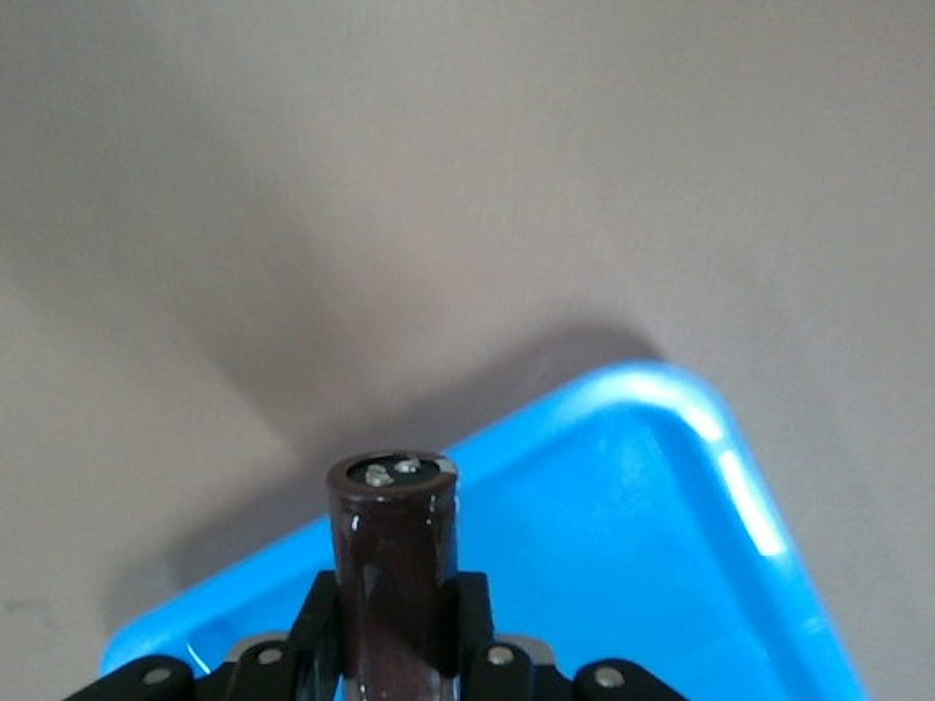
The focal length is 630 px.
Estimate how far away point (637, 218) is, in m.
0.217
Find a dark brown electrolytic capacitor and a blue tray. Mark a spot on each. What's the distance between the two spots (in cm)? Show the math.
Dark brown electrolytic capacitor: at (393, 499), depth: about 12.6 cm
Blue tray: at (622, 528), depth: about 24.4 cm
Offset in the image plane: about 8.7 cm
Depth offset = 24.4 - 12.6 = 11.8 cm
Straight-line distance = sqrt(offset in the image plane^2 + depth offset^2) = sqrt(8.7^2 + 11.8^2) = 14.7 cm
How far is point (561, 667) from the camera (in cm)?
26.4
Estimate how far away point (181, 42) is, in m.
0.205
